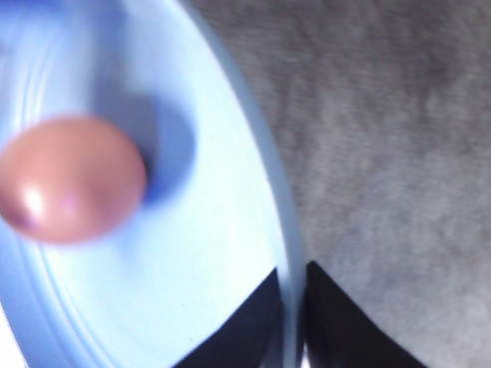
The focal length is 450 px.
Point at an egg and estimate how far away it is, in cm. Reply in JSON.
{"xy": [69, 179], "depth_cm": 15.3}
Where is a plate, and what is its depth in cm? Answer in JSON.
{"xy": [82, 29], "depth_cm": 16.3}
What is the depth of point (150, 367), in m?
0.18
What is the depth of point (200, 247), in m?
0.15
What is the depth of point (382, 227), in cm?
18.6
